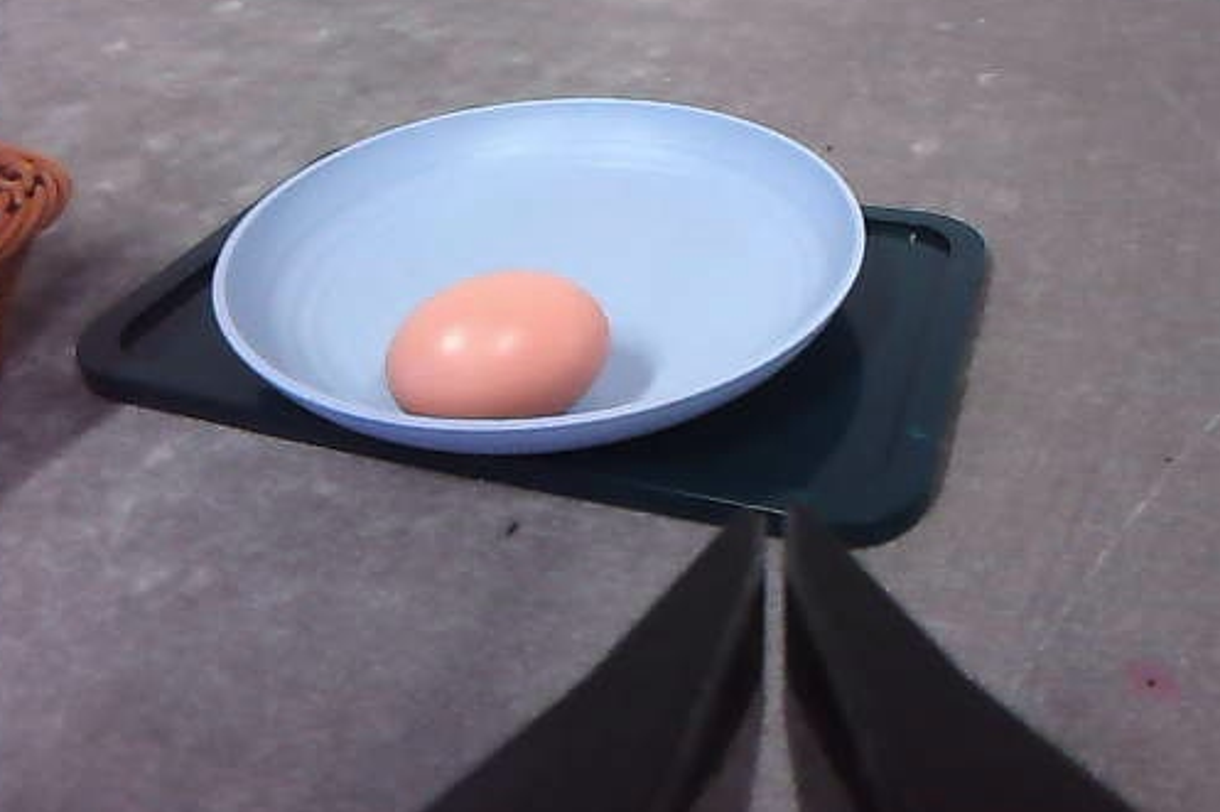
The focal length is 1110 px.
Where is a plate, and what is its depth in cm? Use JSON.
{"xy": [713, 234], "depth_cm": 39.0}
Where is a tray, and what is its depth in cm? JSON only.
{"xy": [843, 437], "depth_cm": 31.0}
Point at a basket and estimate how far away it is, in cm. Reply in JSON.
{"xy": [15, 190], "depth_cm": 31.9}
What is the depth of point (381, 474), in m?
0.306
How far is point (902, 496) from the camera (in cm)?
28.5
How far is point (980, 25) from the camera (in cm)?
59.6
